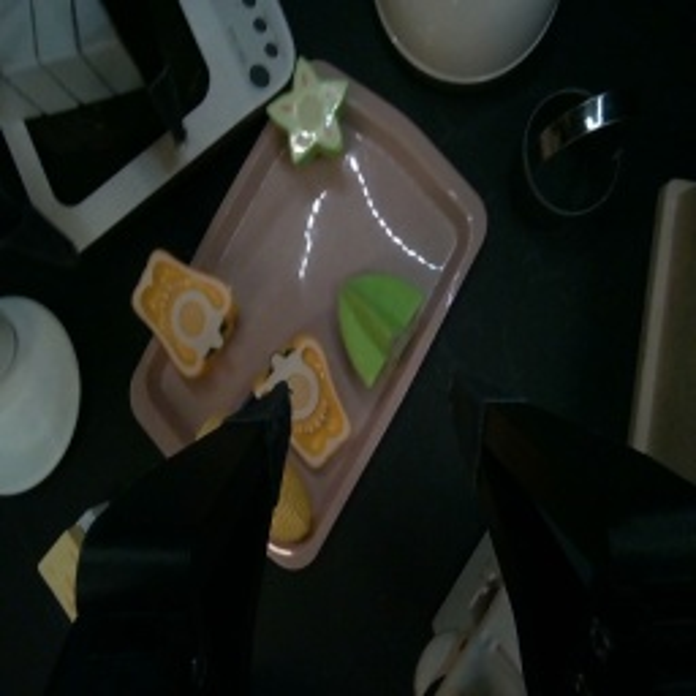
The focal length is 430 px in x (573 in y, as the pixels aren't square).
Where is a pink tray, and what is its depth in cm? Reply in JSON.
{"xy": [286, 237], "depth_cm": 28.1}
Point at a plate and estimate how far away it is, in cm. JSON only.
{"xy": [39, 392], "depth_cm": 28.2}
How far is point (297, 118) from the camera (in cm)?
25.3
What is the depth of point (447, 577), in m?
0.264
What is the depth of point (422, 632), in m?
0.264
